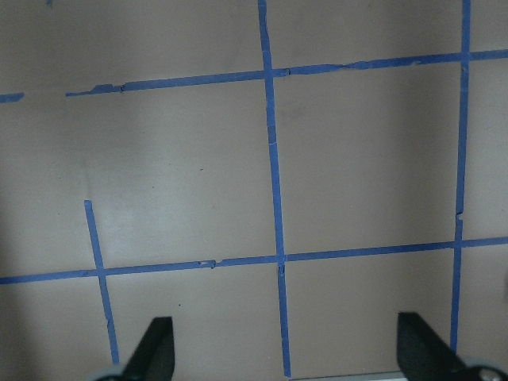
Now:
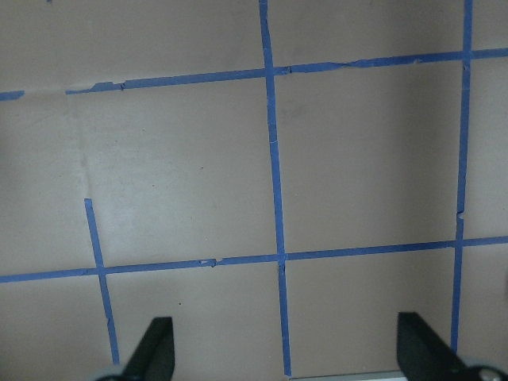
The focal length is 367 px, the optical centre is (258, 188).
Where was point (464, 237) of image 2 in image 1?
[463, 238]
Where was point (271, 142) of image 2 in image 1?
[271, 143]
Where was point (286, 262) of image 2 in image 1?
[286, 263]
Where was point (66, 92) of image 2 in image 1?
[66, 94]
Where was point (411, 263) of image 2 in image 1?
[410, 264]
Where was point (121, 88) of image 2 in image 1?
[121, 90]
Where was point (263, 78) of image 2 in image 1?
[263, 80]
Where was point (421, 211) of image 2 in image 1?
[420, 212]
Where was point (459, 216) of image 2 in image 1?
[458, 217]
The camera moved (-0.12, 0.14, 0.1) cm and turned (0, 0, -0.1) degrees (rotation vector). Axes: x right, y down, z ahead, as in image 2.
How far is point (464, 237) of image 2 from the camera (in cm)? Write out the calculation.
Match in image 1: (463, 238)
Lens distortion: small
Corrected for the turn = (463, 238) rotated by (0, 0, 0.1) degrees = (463, 238)
Shift in x = 463 − 464 = -1 px, too small to triangulate
Depth by eye ≈ 49.1 cm
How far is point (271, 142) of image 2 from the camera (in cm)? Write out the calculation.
Match in image 1: (271, 143)
Lens distortion: small
Corrected for the turn = (271, 143) rotated by (0, 0, 0.1) degrees = (271, 143)
Shift in y = 143 − 142 = 1 px, too small to triangulate
Depth by eye ≈ 46.4 cm
